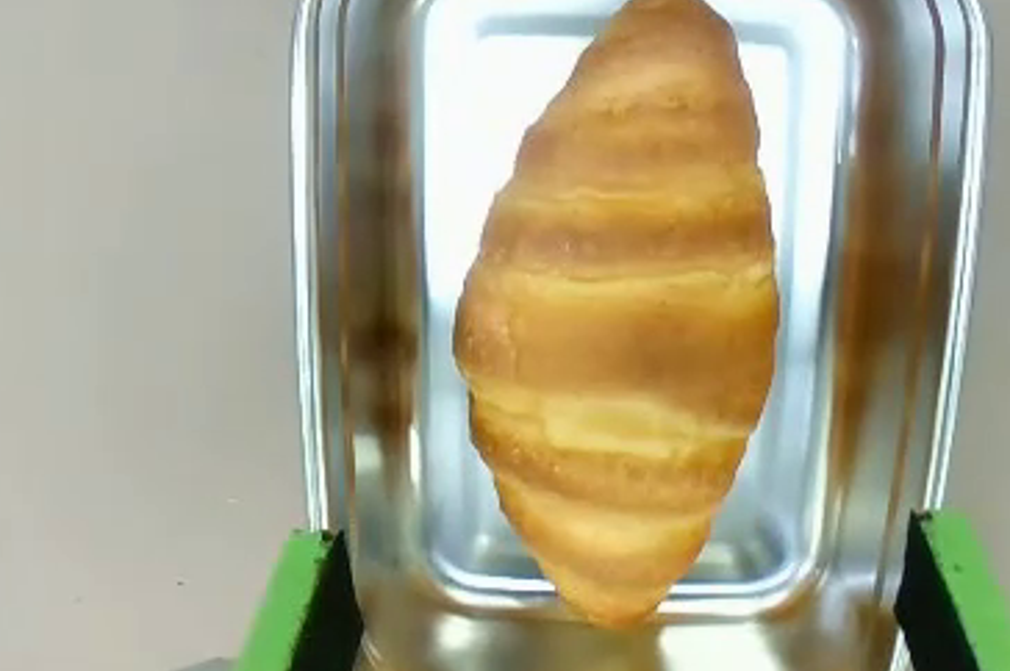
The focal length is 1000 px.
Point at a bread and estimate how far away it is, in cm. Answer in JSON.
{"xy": [617, 314], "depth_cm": 19.1}
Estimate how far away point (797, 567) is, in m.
0.251
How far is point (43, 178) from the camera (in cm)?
23.4
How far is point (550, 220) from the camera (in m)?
0.196
